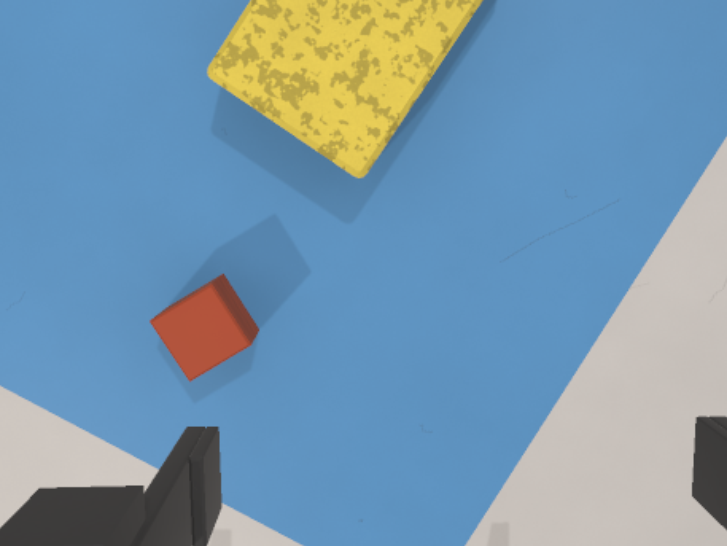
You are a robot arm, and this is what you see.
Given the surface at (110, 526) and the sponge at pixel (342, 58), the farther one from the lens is the sponge at pixel (342, 58).
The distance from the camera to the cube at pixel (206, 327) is twenty-four centimetres.
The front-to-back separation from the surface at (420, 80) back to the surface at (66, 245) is three centimetres.
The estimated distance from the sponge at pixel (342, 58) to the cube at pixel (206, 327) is nine centimetres.
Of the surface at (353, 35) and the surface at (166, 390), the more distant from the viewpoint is the surface at (166, 390).
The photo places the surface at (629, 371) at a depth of twenty-six centimetres.
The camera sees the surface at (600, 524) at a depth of twenty-seven centimetres.
